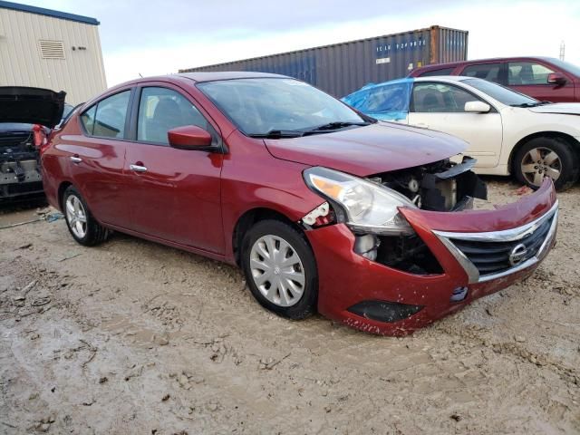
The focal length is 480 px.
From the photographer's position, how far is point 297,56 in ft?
51.4

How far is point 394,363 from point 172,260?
2.54m

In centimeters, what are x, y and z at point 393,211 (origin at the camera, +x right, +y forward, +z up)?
(57, 265, 3)

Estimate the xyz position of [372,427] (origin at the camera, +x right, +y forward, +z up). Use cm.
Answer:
(38, 220, -95)

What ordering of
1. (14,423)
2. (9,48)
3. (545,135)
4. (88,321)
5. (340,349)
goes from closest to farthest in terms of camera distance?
(14,423)
(340,349)
(88,321)
(545,135)
(9,48)

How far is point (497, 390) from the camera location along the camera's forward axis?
238cm

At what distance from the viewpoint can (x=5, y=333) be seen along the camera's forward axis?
335 centimetres

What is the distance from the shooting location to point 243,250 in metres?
3.26

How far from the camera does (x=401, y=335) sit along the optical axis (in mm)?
2869

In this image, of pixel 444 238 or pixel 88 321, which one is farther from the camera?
pixel 88 321

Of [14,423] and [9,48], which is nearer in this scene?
[14,423]

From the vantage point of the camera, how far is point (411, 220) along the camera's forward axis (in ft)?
8.45

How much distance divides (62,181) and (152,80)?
1741mm

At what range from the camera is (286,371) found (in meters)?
2.67

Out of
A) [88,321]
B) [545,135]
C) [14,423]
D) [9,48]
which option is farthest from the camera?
[9,48]

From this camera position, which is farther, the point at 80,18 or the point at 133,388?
the point at 80,18

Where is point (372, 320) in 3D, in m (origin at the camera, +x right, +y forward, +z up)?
(0.47, 2.75, -0.58)

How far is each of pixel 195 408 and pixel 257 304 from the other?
1.13m

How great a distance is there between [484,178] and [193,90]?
4.88 m

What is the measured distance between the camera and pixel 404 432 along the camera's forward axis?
2.15 m

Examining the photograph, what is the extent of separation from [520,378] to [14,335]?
3162 millimetres

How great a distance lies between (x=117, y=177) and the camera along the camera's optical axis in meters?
4.15

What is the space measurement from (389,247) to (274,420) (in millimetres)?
1116
